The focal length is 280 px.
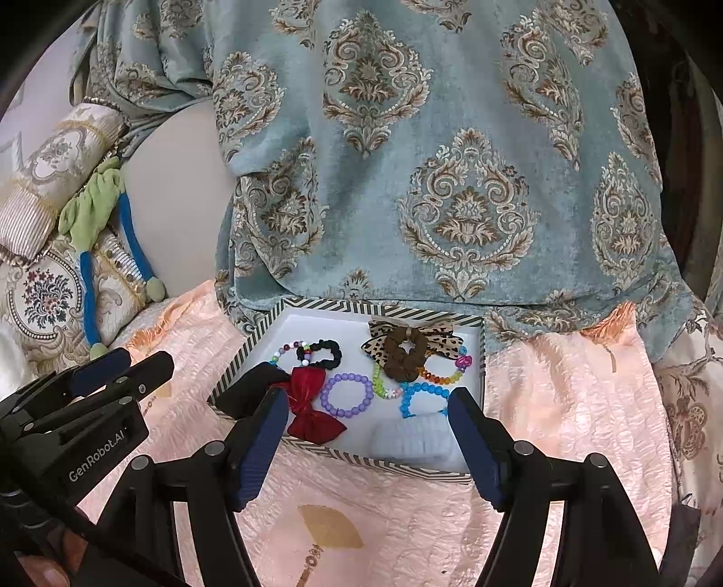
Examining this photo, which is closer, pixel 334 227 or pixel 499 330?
pixel 499 330

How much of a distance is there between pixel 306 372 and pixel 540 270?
1.228 feet

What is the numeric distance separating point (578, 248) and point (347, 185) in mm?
370

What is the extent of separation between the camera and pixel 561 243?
0.326 metres

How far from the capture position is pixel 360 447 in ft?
0.939

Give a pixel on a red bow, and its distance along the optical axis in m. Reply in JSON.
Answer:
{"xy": [308, 412], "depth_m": 0.311}

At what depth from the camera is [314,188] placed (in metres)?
0.398

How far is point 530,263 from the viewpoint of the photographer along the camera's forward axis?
36.5 cm

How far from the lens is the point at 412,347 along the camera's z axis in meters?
0.376

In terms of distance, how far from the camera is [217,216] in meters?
0.528

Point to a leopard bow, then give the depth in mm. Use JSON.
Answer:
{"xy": [441, 341], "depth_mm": 361}

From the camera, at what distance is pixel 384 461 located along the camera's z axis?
9.31 inches

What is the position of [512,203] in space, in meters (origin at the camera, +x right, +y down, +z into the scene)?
(0.220, -0.174, 0.346)

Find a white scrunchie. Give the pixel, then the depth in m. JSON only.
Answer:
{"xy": [414, 438], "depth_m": 0.253}

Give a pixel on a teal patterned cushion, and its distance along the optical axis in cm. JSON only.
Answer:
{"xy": [429, 157], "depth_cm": 36.3}

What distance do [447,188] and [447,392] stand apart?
0.290m

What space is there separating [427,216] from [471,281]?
0.118m

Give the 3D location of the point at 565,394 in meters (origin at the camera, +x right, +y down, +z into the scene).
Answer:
(0.256, 0.094, 0.278)

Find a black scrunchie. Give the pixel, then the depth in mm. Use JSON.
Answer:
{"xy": [322, 353], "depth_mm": 403}

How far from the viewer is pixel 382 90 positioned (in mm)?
328

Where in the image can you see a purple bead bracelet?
[346, 394]

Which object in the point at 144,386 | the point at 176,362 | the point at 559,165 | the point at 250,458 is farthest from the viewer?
the point at 176,362
